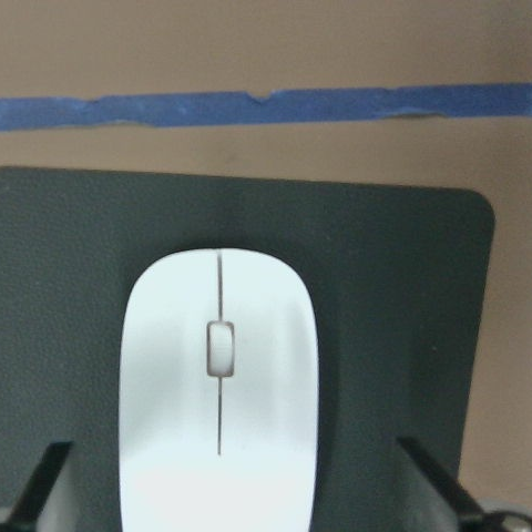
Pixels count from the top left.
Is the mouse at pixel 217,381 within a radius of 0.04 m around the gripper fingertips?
Yep
